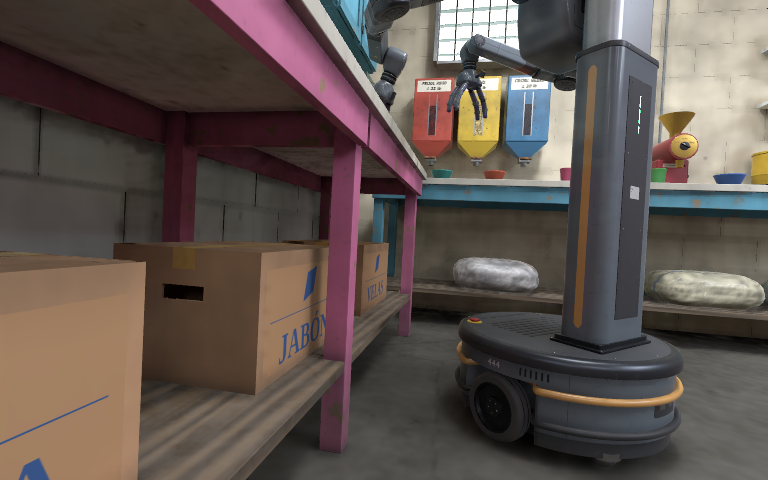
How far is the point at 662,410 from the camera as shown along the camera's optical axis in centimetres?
92.4

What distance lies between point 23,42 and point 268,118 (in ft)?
1.471

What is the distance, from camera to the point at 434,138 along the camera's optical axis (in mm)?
2583

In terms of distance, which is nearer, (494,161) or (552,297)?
(552,297)

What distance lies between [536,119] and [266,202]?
1.771 metres

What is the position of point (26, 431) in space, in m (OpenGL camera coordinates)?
(-0.306, -0.164, -0.334)

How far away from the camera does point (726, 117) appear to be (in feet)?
7.924

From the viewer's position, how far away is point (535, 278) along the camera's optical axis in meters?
2.236

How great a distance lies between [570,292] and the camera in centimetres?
102.2

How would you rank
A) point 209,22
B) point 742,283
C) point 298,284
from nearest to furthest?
point 209,22
point 298,284
point 742,283

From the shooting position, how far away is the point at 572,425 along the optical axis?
902 millimetres

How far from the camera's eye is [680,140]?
219.3 cm

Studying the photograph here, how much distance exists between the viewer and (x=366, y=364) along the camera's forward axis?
1.555 m

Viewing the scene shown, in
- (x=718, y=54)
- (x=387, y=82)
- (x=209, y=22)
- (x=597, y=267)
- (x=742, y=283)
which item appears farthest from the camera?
(x=718, y=54)

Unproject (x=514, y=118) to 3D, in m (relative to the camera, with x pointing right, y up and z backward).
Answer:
(0.829, 0.772, -2.478)

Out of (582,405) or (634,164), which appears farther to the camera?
(634,164)

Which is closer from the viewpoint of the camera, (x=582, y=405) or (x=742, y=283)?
(x=582, y=405)

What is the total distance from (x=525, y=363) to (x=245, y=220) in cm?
108.6

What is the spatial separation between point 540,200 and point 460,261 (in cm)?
57.4

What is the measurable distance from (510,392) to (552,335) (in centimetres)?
23.7

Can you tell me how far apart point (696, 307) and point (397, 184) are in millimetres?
1698

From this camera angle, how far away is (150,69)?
2.436 feet

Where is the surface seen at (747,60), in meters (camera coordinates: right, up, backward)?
(2.226, 1.099, -2.389)
